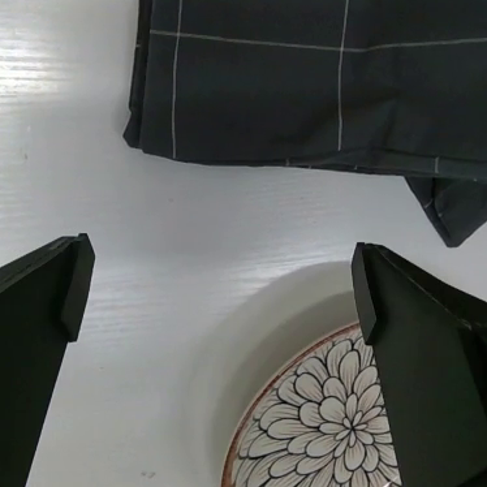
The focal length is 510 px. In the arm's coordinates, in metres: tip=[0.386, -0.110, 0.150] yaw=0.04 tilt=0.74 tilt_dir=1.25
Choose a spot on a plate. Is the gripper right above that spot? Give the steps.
Plate: pixel (326, 431)
Where the gripper would land: (152, 176)
Gap right in the image ≈ 0.117 m
Gap up in the image ≈ -0.187 m
Image right, in the arm's axes = (cos(yaw), sin(yaw)) = (cos(0.04), sin(0.04)) = (0.999, 0.040)
Image up, in the arm's axes = (-sin(yaw), cos(yaw)) = (-0.040, 0.999)
Move = gap right × image right + gap up × image up = 0.117 × (0.999, 0.040) + (-0.187) × (-0.040, 0.999) = (0.124, -0.182) m
New position = tip + move = (0.386, -0.110) + (0.124, -0.182) = (0.510, -0.292) m
Length of the move = √(0.124² + (-0.182)²) = 0.220 m
Lined up (within 0.02 m)? 0.220 ≥ 0.02, so no
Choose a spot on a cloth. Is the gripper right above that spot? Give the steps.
Cloth: pixel (397, 21)
Where the gripper would land: (152, 176)
Gap right in the image ≈ 0.135 m
Gap up in the image ≈ 0.085 m
Image right, in the arm's axes = (cos(yaw), sin(yaw)) = (cos(0.04), sin(0.04)) = (0.999, 0.040)
Image up, in the arm's axes = (-sin(yaw), cos(yaw)) = (-0.040, 0.999)
Move = gap right × image right + gap up × image up = 0.135 × (0.999, 0.040) + 0.085 × (-0.040, 0.999) = (0.131, 0.090) m
New position = tip + move = (0.386, -0.110) + (0.131, 0.090) = (0.517, -0.020) m
Length of the move = √(0.131² + 0.090²) = 0.159 m
Lined up (within 0.02 m)? 0.159 ≥ 0.02, so no
